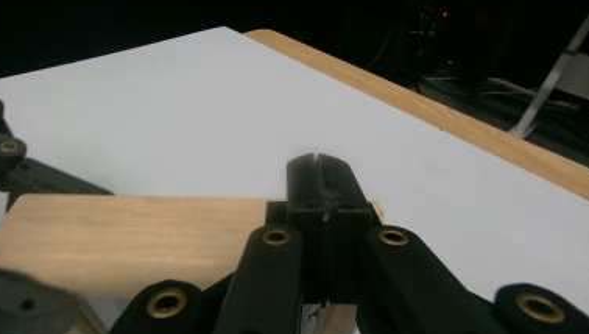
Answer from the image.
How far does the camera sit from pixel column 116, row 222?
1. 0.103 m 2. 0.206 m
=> 1
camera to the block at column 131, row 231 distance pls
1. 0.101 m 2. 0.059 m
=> 1
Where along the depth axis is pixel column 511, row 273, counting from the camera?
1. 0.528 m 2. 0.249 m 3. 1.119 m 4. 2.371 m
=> 2
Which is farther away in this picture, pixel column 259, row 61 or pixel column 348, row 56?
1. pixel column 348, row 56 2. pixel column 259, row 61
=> 1
